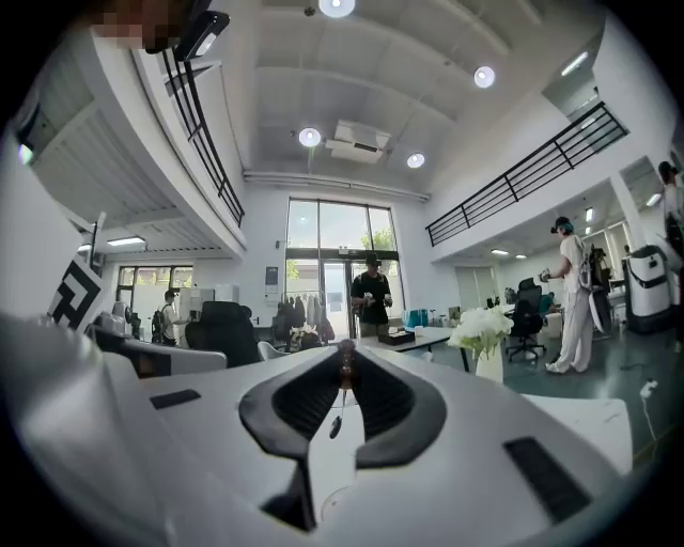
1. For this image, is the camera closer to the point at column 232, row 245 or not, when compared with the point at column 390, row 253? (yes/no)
Yes.
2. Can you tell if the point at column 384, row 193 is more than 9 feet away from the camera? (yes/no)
Yes.
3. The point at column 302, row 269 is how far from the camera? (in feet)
13.5 feet.
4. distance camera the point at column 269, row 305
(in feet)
11.4 feet.
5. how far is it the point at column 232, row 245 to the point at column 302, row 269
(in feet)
5.9 feet.
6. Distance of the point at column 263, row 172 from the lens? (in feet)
12.3 feet.
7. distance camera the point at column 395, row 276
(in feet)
15.4 feet.
